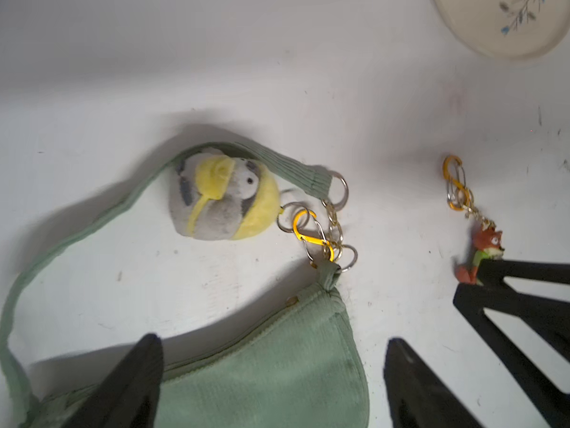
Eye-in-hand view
To find the pinched strap near x=312, y=178 in the image after spotting the yellow plush toy near x=223, y=202, should I look left or right?
Options: right | left
-> right
If we keep only the pixel columns to the right of the pinched strap near x=312, y=178's center, is the yellow plush toy near x=223, y=202's center kept?
Options: no | yes
-> no
Using a heat-style depth colormap where near is light and far is dark, would the fox keychain near x=460, y=200 or the yellow plush toy near x=223, y=202 be the darker patch? Answer the fox keychain near x=460, y=200 or the yellow plush toy near x=223, y=202.
Options: the yellow plush toy | the fox keychain
-> the fox keychain
Would the fox keychain near x=460, y=200 need a longer hook than the yellow plush toy near x=223, y=202 to pull it in to the camera?
Options: no | yes
-> yes
Turned upside down, would this picture show the fox keychain near x=460, y=200 on the gripper's right?
Options: no | yes
-> no
